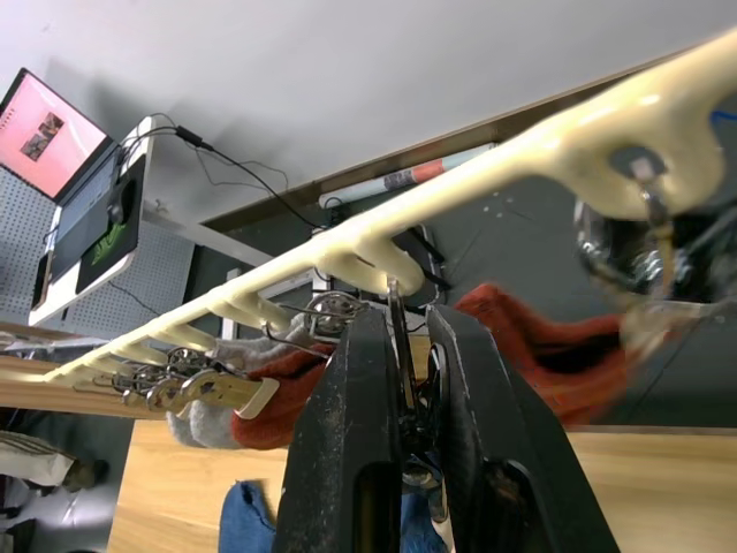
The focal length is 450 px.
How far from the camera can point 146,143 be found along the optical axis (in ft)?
3.263

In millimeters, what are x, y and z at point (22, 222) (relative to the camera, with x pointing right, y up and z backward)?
(-1029, 152, -1312)

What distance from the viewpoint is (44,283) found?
114.9 centimetres

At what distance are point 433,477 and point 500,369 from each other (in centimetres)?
2.5

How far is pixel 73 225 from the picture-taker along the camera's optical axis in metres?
1.133

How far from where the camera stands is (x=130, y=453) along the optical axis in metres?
0.578

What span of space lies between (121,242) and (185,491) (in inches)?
24.50

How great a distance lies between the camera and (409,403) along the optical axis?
83 millimetres

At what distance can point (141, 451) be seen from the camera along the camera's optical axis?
564 mm

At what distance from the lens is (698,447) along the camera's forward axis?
0.246m

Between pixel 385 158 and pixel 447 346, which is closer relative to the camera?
pixel 447 346

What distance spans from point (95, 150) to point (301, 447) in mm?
1275

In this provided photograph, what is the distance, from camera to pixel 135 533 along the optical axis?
20.62 inches

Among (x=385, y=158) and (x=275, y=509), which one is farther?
(x=385, y=158)

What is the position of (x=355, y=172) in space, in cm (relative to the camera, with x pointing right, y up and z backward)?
(-4.3, 30.6, -135.4)

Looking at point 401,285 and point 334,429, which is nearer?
point 334,429

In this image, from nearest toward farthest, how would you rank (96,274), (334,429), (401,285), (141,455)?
(334,429) → (401,285) → (141,455) → (96,274)

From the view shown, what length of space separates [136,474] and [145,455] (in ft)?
0.090

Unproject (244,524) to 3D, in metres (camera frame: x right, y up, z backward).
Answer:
(-0.116, -0.232, -0.412)

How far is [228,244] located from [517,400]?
1169 millimetres

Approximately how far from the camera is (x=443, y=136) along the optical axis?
1162 millimetres

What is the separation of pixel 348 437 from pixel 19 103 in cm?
133.3

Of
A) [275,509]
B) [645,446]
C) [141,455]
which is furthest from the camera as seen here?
[141,455]
